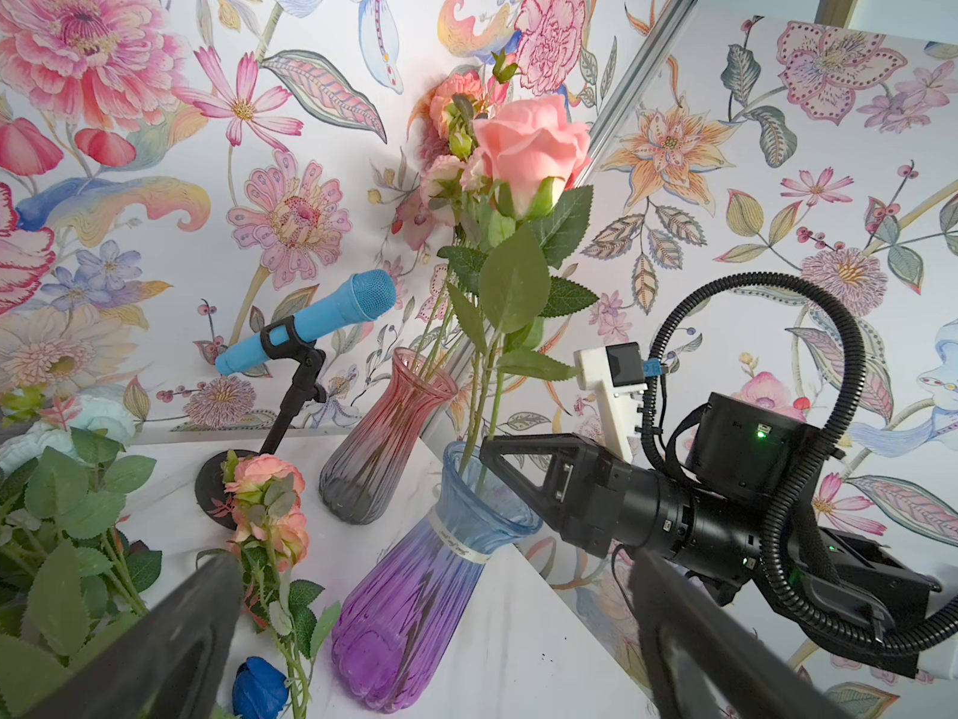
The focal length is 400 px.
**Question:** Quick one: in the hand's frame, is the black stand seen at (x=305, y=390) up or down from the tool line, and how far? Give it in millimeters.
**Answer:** down 149 millimeters

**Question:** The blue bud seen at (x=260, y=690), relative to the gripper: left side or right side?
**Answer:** left

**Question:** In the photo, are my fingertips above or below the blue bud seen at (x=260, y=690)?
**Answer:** above

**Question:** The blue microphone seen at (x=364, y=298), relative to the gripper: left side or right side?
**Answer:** left

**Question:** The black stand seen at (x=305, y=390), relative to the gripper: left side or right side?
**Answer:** left

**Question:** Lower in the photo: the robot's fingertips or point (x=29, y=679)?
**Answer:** point (x=29, y=679)

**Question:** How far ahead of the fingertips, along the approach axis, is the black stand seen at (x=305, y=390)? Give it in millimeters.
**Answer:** 315 millimeters

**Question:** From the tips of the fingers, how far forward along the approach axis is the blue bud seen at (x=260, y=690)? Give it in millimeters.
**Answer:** 98 millimeters

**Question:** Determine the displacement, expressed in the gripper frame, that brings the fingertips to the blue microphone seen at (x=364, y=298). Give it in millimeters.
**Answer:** left 71 millimeters, then down 48 millimeters, then forward 315 millimeters

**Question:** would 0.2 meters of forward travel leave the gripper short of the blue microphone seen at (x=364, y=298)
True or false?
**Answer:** true

